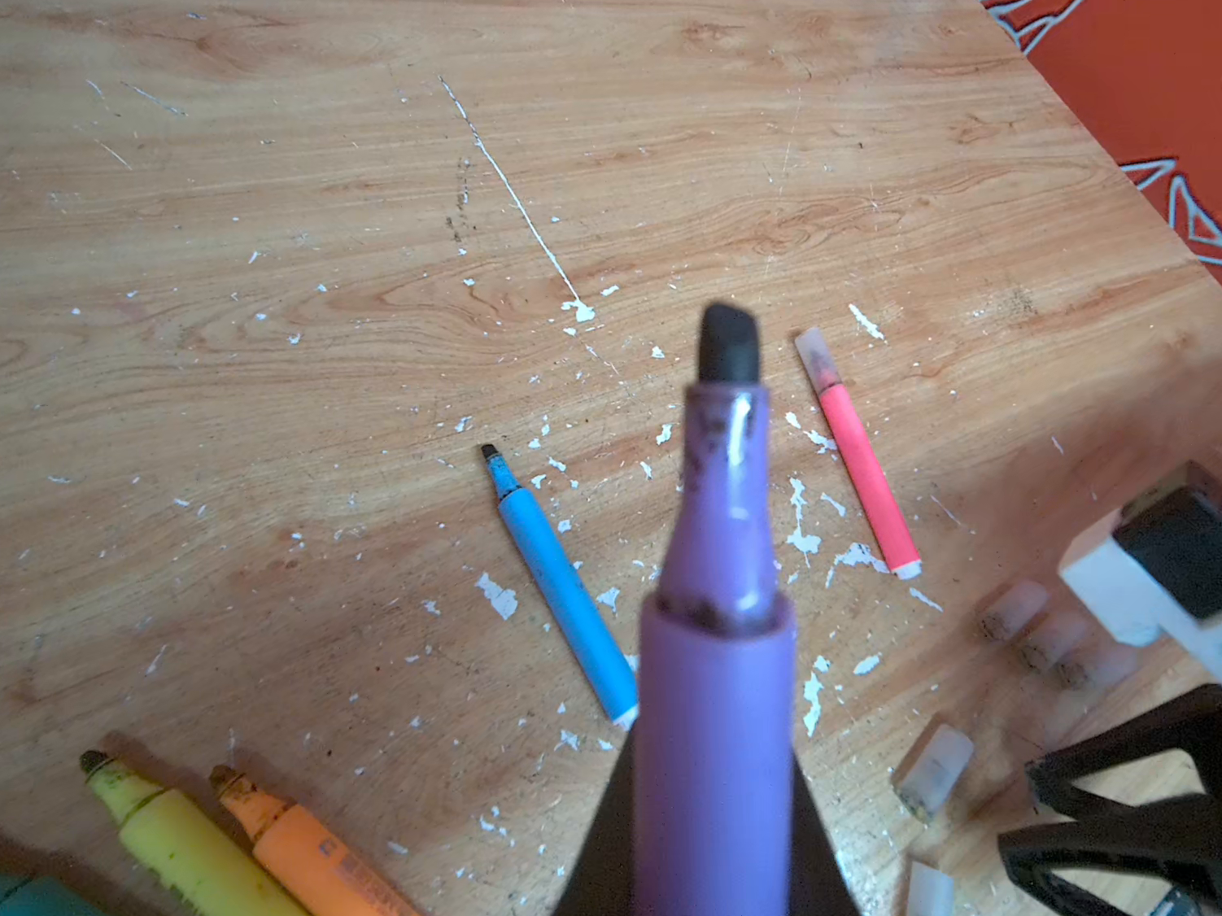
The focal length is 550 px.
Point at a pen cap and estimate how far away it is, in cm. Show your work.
Position in the image: (808, 342)
Opposite edges: (805, 332), (829, 387)
Apparent span = sqrt((829 - 805)^2 + (387 - 332)^2) = 60 px
True span ≈ 3.3 cm
Distance = focal length * true span / apparent span = 550 * 3.3 / 60 = 30.2 cm
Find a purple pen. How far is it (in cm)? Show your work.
Position in the image: (716, 634)
Opposite edges: (641, 620), (794, 623)
Apparent span = sqrt((794 - 641)^2 + (623 - 620)^2) = 153 px
True span ≈ 1.5 cm
Distance = focal length * true span / apparent span = 550 * 1.5 / 153 = 5.4 cm
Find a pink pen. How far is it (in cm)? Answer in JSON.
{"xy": [884, 516], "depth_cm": 27.5}
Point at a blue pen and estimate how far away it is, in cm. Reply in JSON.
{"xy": [591, 641], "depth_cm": 21.3}
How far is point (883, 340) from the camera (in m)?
0.339
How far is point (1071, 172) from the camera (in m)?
0.487
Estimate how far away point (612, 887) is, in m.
0.058
